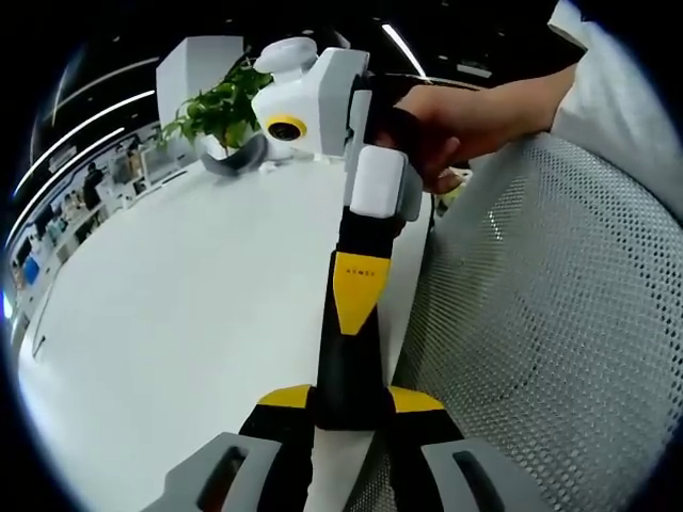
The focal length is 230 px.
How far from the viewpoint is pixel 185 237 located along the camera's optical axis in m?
0.265

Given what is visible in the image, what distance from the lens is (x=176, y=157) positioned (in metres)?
1.769

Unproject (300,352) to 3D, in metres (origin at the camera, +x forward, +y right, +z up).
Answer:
(0.143, -0.036, -0.053)

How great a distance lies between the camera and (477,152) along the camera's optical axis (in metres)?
0.129

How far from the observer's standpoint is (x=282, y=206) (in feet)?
1.005

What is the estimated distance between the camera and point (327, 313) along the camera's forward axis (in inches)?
5.86

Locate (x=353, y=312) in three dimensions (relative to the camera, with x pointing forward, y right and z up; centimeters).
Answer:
(11.0, 0.0, -1.8)

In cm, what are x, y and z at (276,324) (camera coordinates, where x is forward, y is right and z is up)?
(16.0, -5.7, -3.8)

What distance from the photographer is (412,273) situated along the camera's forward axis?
0.197 m

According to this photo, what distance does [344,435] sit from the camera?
0.331 ft

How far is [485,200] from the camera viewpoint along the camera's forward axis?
0.170 m

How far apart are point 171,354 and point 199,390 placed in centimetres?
4.8

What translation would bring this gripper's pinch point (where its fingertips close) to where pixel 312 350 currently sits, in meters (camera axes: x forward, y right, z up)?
(0.020, -0.025, -0.001)

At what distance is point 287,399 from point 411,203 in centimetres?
11.4

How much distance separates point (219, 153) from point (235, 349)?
57.7 centimetres

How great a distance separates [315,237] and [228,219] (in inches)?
6.17

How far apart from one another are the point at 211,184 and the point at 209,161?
0.256 feet

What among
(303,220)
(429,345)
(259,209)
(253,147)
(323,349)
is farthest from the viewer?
(253,147)

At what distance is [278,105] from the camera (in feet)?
0.330

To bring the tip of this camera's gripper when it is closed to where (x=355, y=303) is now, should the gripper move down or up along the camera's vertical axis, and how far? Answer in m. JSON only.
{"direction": "up", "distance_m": 0.036}

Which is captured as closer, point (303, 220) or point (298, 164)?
point (303, 220)

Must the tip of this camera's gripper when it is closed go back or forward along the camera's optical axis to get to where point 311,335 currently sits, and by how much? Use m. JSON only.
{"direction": "forward", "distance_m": 0.029}

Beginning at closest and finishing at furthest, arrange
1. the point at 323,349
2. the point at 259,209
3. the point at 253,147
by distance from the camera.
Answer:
1. the point at 323,349
2. the point at 259,209
3. the point at 253,147

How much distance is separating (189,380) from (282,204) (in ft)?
0.873

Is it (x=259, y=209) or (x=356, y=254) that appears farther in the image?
(x=259, y=209)

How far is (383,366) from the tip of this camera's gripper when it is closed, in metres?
0.026
